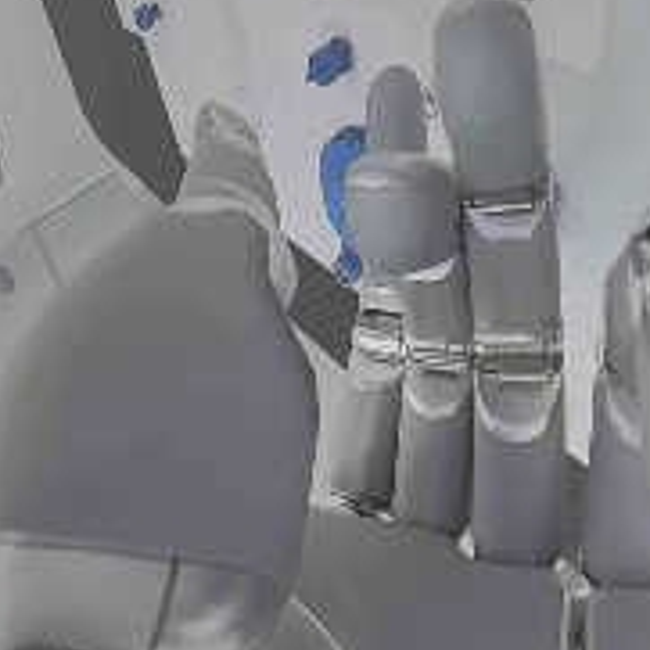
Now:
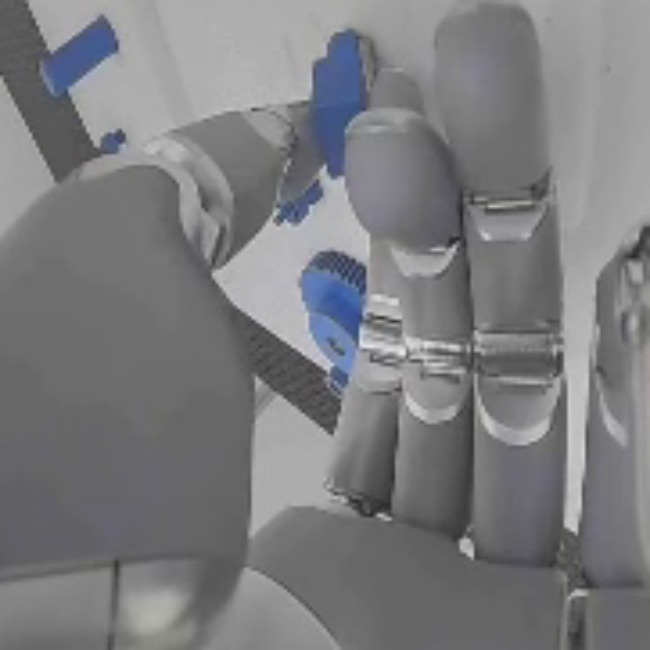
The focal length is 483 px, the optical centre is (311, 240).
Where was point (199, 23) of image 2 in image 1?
out of view
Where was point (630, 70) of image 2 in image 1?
out of view
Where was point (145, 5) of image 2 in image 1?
out of view
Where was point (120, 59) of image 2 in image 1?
out of view
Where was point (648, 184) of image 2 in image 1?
out of view
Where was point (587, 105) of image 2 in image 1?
out of view
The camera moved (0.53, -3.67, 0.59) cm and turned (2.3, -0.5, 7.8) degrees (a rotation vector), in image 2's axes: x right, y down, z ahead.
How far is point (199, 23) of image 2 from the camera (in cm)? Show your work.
In image 1: out of view, so can't triangulate
Depth by eye ~ 16.5 cm
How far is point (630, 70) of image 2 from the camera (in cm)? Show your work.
In image 1: out of view, so can't triangulate
Depth by eye ~ 8.0 cm
